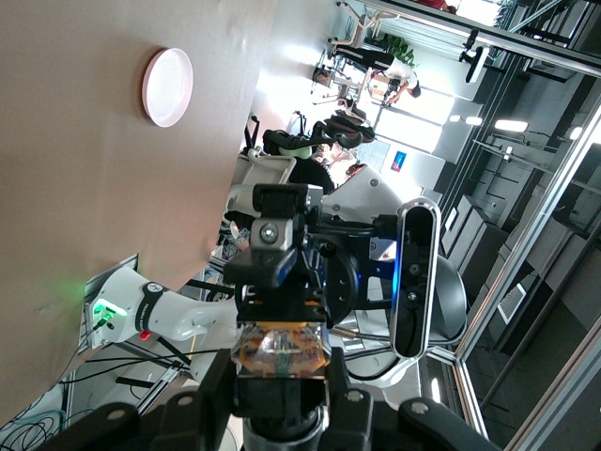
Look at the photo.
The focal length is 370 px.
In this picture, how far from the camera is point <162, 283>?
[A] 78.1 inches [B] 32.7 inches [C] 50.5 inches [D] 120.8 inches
C
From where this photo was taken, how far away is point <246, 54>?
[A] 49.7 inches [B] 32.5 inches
A
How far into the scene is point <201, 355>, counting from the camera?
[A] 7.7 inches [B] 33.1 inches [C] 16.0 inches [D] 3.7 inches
B
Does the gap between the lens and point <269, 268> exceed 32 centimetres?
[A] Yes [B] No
B
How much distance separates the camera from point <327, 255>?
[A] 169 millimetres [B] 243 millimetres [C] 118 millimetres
B
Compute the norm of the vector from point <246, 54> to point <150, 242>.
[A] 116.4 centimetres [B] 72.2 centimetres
B
